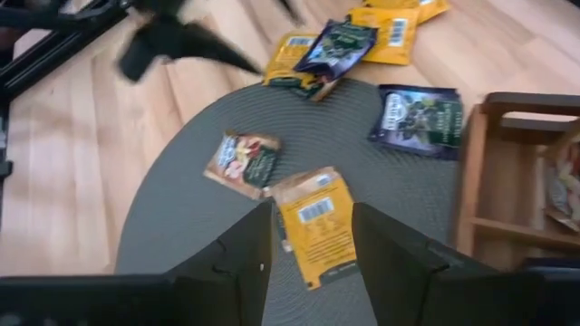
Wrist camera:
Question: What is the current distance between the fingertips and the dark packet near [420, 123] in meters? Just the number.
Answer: 0.180

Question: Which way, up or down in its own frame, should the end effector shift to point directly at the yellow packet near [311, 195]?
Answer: down

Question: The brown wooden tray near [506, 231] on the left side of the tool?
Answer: no

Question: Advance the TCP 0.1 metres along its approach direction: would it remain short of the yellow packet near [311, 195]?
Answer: yes

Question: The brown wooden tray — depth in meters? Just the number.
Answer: 0.177

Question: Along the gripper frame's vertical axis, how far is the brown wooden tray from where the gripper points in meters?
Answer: down: 0.045

